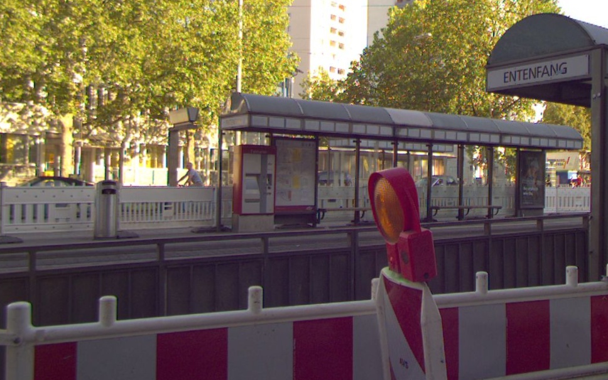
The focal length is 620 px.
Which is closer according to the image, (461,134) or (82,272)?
(82,272)

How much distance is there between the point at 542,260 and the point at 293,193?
34.3ft

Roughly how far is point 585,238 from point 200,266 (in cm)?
588

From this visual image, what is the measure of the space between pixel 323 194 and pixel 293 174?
4.16 feet

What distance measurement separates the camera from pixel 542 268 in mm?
5707

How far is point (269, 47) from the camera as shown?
1605 inches

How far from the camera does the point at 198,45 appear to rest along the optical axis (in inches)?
1404

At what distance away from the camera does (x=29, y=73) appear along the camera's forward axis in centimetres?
3401

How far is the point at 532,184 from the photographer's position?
20363 mm

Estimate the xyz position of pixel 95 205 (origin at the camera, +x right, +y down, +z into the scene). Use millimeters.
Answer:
(-4188, 281, 13173)

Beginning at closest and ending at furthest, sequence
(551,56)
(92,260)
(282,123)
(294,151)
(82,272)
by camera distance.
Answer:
(551,56)
(82,272)
(92,260)
(282,123)
(294,151)

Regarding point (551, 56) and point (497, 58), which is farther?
point (497, 58)

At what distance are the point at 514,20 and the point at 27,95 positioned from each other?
3300 centimetres

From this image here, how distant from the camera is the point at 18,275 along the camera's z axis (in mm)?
9096

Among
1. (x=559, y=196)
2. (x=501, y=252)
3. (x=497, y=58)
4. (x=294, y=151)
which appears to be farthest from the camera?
(x=559, y=196)

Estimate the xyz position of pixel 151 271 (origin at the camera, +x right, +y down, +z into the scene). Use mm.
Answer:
(-2197, 1133, 9413)

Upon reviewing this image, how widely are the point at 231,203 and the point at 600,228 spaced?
388 inches

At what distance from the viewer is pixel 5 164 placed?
41023mm

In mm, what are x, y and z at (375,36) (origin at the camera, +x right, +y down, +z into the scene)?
(6495, -13355, 55108)

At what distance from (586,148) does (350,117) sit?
29.4 ft

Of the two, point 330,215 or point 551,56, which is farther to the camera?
point 330,215

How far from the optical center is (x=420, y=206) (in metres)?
18.4

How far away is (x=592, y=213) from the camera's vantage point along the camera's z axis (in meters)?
6.10
